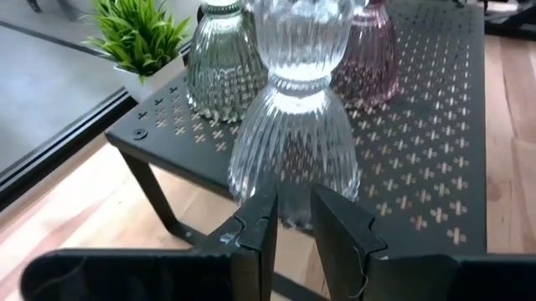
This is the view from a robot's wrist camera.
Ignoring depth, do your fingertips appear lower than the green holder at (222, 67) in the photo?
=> Yes.
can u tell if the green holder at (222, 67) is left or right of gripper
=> Left.
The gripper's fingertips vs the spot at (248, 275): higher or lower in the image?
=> Higher.
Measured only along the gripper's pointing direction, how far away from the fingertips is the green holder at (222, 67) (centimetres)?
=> Approximately 7.3 centimetres.
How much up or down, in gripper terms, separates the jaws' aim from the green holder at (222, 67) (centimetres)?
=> Up: 4.9 centimetres.
